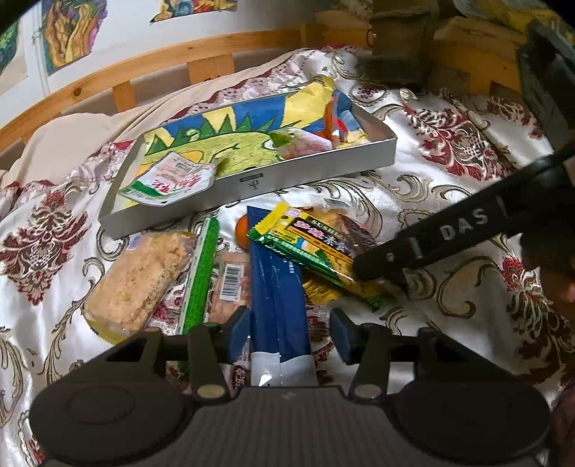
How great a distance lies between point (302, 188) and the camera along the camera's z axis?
27.3cm

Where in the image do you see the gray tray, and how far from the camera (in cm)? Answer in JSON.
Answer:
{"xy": [252, 180], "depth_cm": 25.5}

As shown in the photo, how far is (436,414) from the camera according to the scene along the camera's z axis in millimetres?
45

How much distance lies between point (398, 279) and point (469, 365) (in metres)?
0.13

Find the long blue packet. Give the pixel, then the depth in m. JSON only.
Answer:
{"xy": [277, 287], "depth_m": 0.172}

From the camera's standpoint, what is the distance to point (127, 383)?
55 millimetres

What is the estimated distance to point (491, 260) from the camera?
0.571 ft

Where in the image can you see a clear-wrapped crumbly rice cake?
(140, 277)

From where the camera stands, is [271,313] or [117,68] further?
[117,68]

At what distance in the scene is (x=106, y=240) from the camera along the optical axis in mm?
261

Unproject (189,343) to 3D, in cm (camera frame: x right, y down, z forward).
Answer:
(-3.5, 3.3, 8.3)

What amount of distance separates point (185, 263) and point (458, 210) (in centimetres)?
19.4

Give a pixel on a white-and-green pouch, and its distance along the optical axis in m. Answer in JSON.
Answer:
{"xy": [169, 180], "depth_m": 0.260}

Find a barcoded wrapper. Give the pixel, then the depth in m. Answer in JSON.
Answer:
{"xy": [232, 277], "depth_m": 0.187}

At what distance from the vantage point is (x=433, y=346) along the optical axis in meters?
0.08

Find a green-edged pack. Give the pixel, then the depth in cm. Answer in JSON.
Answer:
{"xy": [203, 273], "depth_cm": 20.1}

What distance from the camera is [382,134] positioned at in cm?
29.2

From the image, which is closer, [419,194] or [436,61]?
[419,194]

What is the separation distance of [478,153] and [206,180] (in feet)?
1.15

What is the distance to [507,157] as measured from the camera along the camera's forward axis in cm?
25.1

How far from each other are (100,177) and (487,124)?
2.001 feet

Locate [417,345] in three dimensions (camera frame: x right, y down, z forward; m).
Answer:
(0.045, 0.034, 0.082)

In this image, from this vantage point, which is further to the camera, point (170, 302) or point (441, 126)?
point (441, 126)
